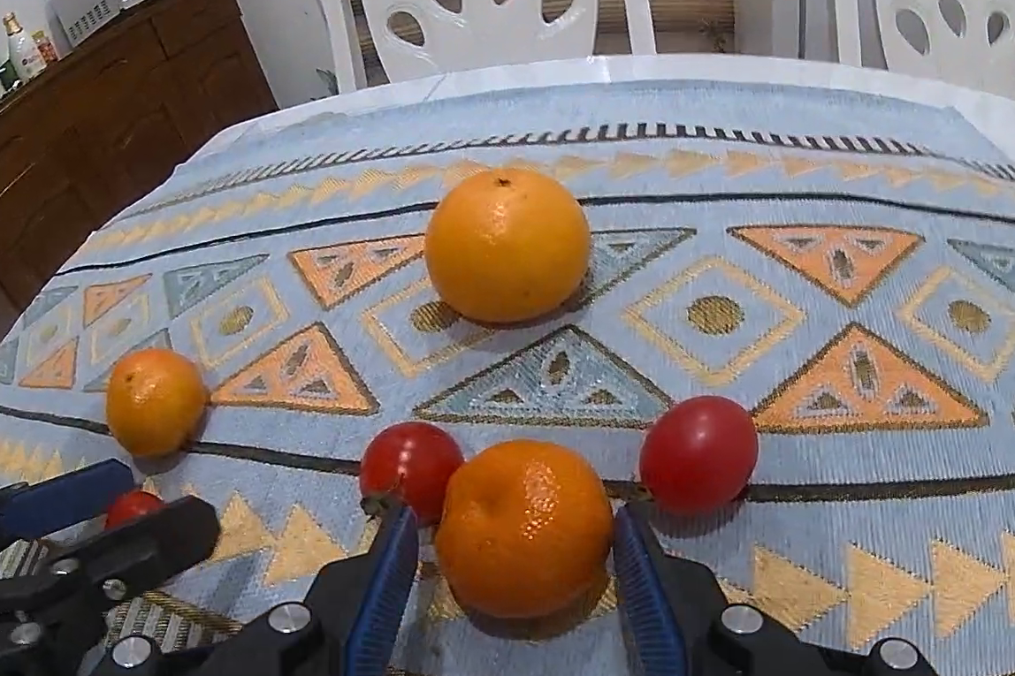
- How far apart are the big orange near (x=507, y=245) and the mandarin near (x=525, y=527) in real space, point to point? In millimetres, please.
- I get 90 mm.
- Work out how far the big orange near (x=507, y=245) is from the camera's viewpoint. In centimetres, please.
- I'd estimate 16.5 cm.
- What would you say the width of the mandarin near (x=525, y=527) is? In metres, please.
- Around 0.039 m, I'd say.
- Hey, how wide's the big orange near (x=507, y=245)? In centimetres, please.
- Close to 5.6 cm.
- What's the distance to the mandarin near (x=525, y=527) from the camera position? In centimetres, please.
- I'd estimate 11.1 cm.
